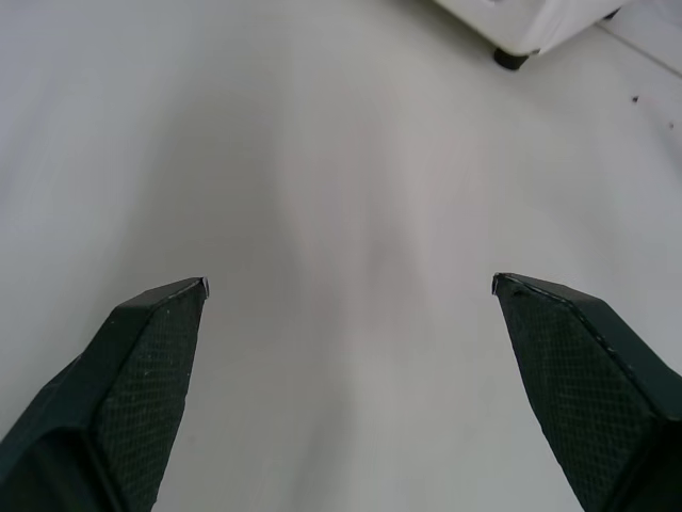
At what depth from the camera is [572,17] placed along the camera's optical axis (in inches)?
8.18

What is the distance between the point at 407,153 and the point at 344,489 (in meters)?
0.14

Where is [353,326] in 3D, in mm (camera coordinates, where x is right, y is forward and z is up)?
(6, 141, -24)

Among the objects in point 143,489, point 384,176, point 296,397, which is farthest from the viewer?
point 384,176

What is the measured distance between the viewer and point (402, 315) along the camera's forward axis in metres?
0.15

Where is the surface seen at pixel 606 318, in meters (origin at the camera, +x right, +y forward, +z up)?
(0.045, 0.070, -0.010)

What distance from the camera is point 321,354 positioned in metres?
0.13

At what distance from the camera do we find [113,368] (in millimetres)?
61

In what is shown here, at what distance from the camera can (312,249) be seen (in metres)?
0.16

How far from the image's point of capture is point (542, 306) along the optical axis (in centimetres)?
8.1

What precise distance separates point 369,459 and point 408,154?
0.420ft

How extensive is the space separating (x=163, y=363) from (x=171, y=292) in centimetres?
1.4

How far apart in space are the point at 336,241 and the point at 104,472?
0.370 feet

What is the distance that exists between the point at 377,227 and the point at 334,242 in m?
0.02

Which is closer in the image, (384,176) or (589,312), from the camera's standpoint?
(589,312)

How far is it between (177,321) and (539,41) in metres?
0.21

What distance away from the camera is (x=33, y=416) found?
55 mm

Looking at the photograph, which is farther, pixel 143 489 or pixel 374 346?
pixel 374 346

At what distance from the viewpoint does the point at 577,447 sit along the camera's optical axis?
0.07m

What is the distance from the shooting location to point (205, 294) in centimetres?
9.9

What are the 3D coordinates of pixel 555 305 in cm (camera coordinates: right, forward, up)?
(4.0, 7.6, -0.9)

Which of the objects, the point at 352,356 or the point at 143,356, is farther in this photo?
the point at 352,356

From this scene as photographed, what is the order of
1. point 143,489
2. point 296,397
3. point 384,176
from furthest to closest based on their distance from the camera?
point 384,176
point 296,397
point 143,489
